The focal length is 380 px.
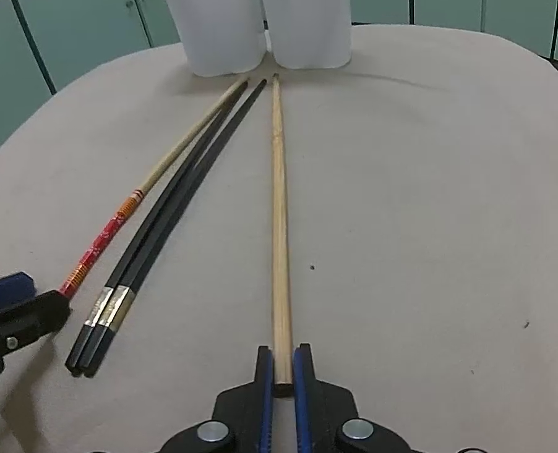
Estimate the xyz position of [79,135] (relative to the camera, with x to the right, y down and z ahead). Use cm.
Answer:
(-17.0, -8.1, 28.8)

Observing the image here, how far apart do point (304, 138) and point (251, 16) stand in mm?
136

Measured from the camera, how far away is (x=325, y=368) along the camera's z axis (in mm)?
119

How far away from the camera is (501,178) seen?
0.561 ft

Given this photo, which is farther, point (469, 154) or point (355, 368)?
point (469, 154)

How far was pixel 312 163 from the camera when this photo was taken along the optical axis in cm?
19.9

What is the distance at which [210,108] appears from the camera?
10.22 inches

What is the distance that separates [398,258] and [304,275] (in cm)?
3.9

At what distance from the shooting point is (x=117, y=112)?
0.998 ft

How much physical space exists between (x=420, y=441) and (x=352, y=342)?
1.65 inches

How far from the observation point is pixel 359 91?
0.25 metres

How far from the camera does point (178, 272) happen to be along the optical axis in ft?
0.52

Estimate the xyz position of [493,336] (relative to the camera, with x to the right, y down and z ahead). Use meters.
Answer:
(0.076, 0.038, 0.115)

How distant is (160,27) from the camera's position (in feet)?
4.93

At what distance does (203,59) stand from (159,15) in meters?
1.50

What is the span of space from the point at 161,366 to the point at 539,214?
7.02 inches

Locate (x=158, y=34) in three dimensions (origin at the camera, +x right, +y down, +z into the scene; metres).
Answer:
(-0.540, -0.878, 1.507)

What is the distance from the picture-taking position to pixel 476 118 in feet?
0.70

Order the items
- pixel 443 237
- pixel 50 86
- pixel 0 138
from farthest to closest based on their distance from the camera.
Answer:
pixel 50 86, pixel 0 138, pixel 443 237

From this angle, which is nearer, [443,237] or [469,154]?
[443,237]

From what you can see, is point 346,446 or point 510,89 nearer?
point 346,446

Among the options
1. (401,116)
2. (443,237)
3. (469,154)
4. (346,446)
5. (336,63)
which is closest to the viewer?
(346,446)

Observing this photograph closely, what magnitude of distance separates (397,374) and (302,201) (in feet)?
0.31
